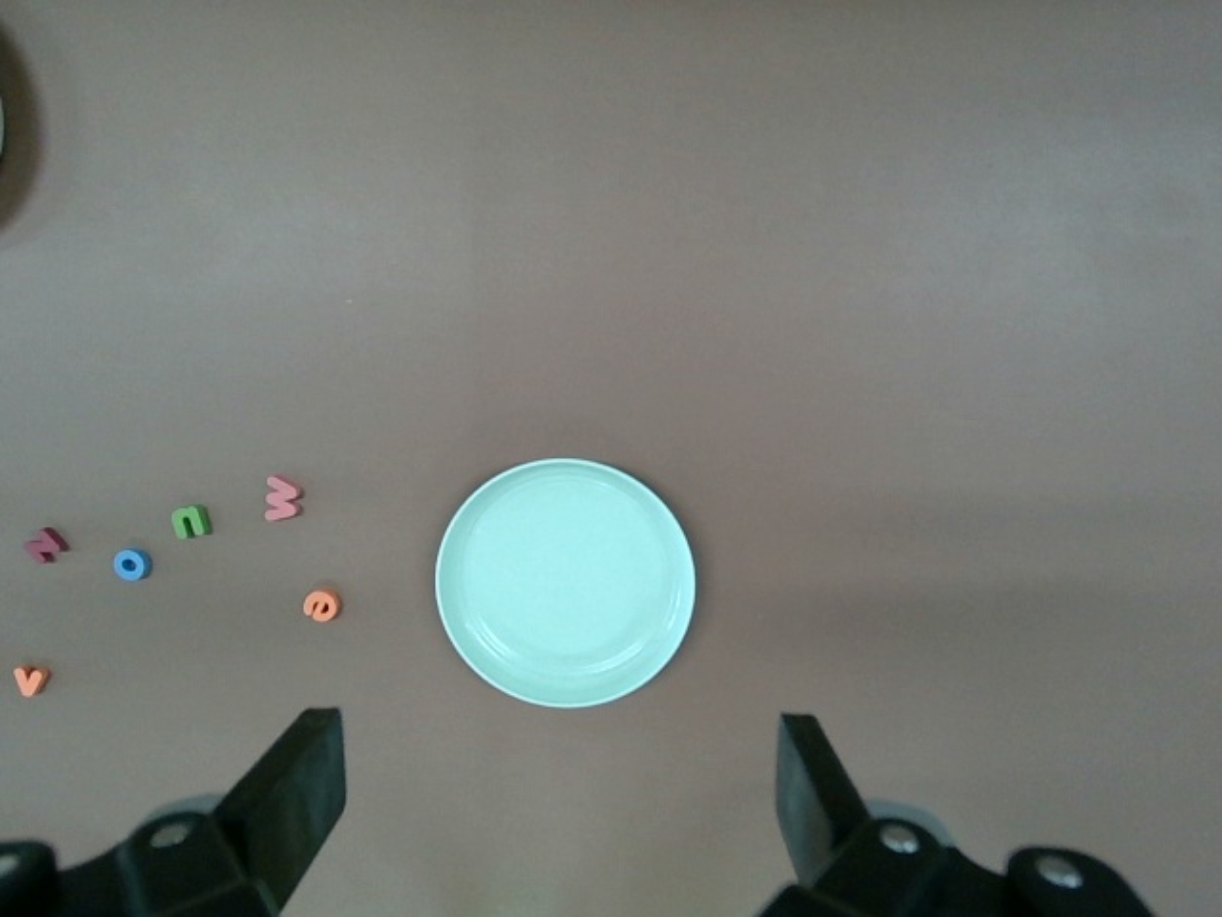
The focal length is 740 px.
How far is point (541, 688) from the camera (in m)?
0.588
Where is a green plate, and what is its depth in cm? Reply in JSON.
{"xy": [568, 583], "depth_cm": 58.3}
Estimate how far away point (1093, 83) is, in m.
0.518
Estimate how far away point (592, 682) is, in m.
0.589
